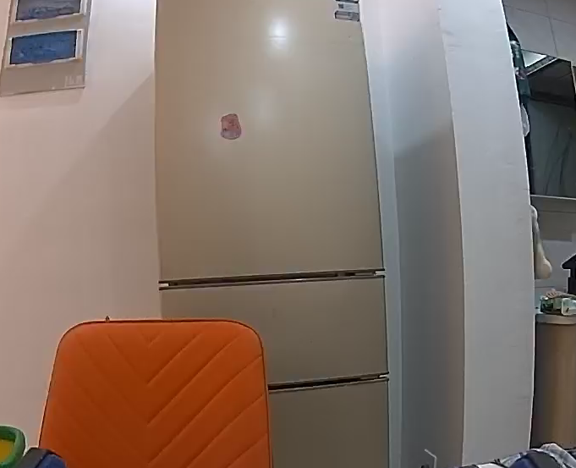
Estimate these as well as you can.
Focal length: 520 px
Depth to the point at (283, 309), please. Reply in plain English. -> Its depth is about 1.165 m.
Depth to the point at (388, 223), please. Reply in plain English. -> Its depth is about 1.788 m.
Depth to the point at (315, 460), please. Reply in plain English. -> Its depth is about 1.144 m.
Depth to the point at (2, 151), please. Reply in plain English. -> Its depth is about 1.580 m.
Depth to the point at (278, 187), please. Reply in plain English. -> Its depth is about 1.191 m.
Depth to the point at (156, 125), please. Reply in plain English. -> Its depth is about 1.158 m.
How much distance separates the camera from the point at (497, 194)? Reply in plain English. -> Roughly 1.371 m from the viewpoint.
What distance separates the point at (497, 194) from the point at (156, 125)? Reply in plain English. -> It's about 0.919 m.
